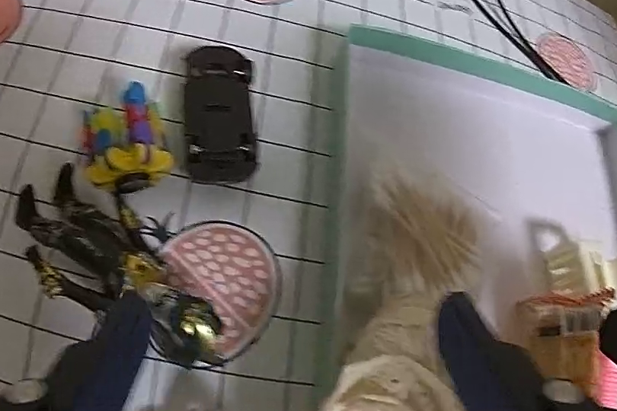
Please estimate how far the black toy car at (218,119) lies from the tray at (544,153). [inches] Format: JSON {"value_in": 8.4}
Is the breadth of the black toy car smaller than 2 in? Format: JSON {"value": true}
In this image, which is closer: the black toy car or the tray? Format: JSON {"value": "black toy car"}
